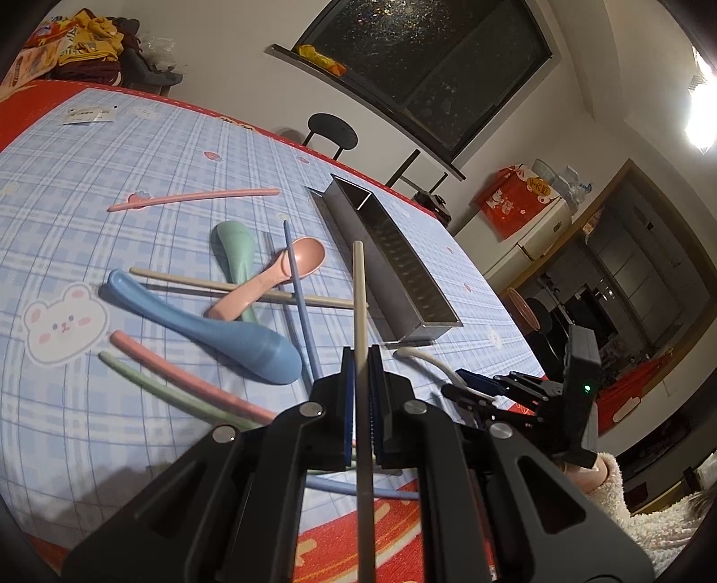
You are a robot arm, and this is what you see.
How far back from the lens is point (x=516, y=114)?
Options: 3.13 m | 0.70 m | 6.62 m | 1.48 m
1.48 m
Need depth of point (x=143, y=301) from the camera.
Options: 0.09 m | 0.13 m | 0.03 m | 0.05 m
0.13 m
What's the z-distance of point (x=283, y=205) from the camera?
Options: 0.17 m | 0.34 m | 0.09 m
0.34 m
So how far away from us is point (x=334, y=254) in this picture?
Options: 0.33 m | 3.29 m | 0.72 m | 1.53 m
0.33 m
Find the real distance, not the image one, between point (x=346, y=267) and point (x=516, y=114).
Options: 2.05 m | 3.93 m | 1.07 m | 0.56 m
2.05 m
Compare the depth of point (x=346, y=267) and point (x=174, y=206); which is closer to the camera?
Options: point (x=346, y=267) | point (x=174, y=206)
point (x=174, y=206)
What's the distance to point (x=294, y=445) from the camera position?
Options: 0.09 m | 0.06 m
0.06 m
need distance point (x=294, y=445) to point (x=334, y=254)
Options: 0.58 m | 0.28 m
0.28 m
